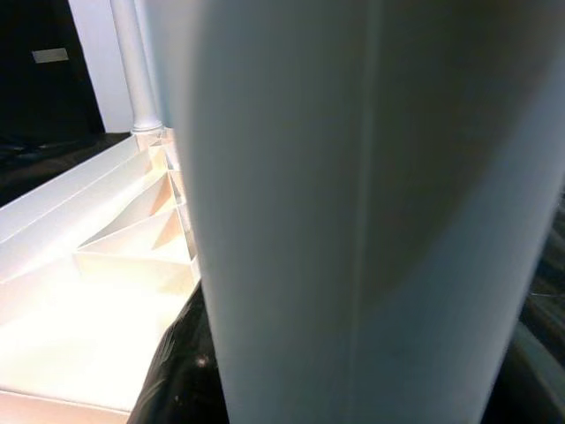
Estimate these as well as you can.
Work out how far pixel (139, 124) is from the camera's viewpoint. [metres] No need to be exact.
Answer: approx. 0.56m
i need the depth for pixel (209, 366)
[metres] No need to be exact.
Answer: approx. 0.06m
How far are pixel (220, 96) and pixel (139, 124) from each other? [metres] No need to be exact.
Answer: approx. 0.57m
